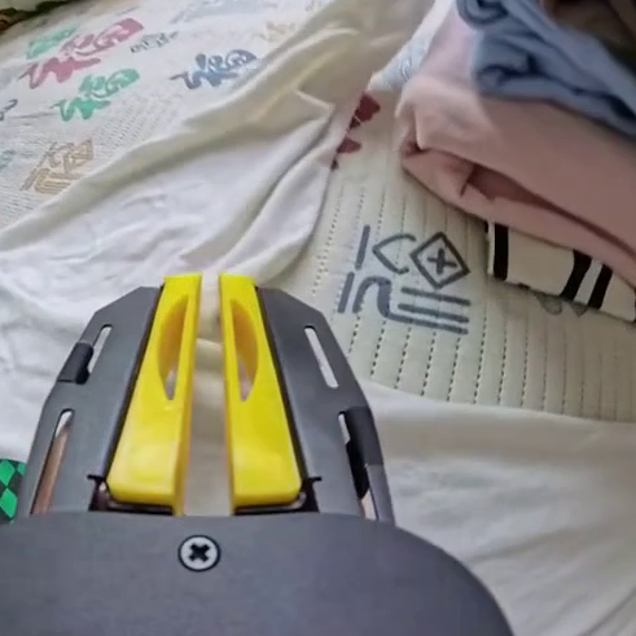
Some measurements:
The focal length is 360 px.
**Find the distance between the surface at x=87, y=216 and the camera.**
It's about 21.2 cm away.

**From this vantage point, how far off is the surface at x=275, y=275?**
It's about 19.5 cm away.

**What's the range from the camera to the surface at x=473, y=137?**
About 17.4 cm.

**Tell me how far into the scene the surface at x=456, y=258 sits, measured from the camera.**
Roughly 20.1 cm from the viewpoint.

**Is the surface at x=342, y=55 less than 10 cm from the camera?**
no

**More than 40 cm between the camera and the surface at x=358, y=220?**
no

